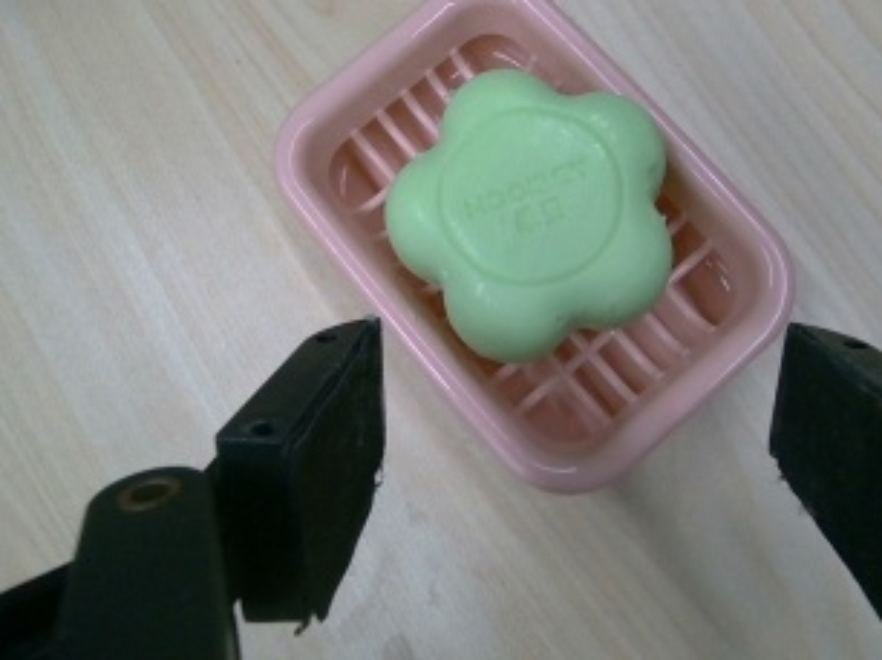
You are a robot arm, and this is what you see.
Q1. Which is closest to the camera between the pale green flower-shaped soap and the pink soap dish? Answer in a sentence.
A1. Looking at the pale green flower-shaped soap and the pink soap dish, what sits nearer the lens is the pale green flower-shaped soap.

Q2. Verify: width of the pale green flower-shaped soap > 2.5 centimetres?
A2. Yes

